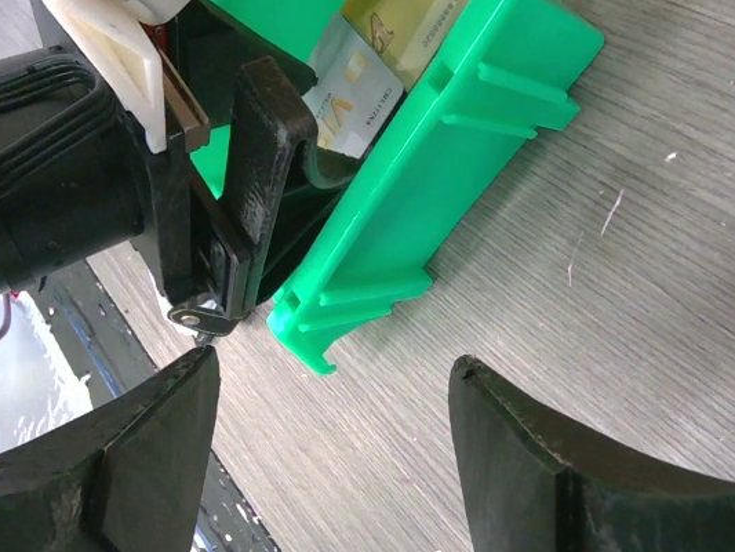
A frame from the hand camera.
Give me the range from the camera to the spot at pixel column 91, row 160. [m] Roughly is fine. Approx. 0.15 metres
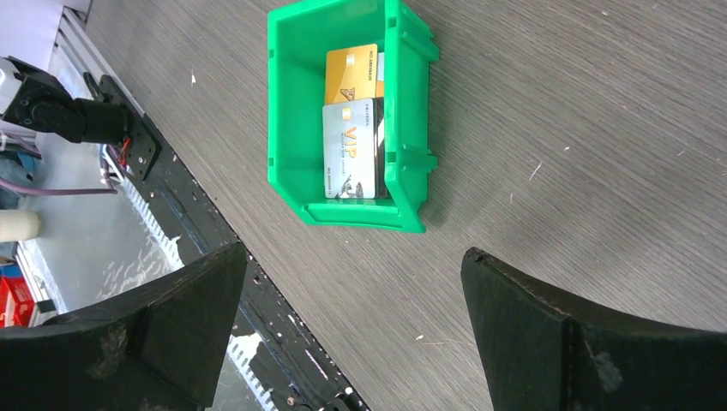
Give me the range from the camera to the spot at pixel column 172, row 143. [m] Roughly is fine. Approx. 0.52 metres
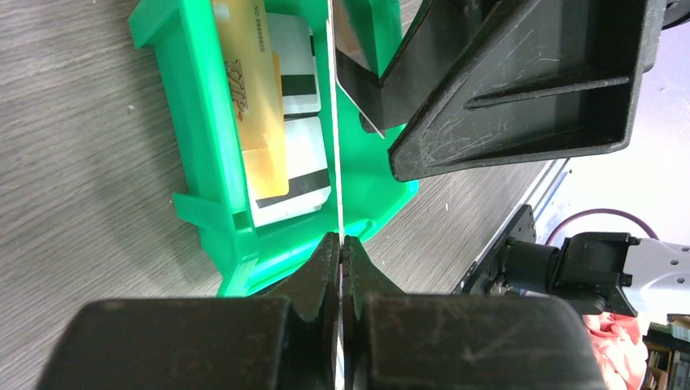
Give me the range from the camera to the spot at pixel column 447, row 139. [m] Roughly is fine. Approx. 0.12 metres
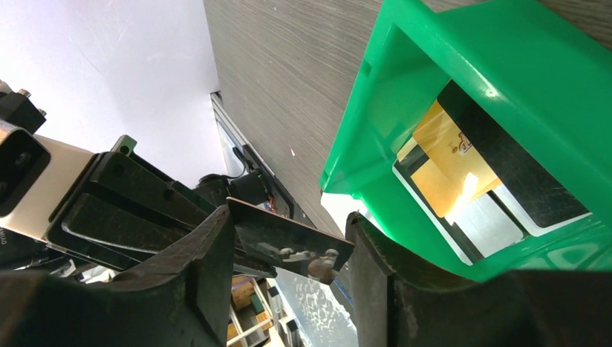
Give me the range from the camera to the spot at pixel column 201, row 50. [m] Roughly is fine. Approx. 0.71 metres
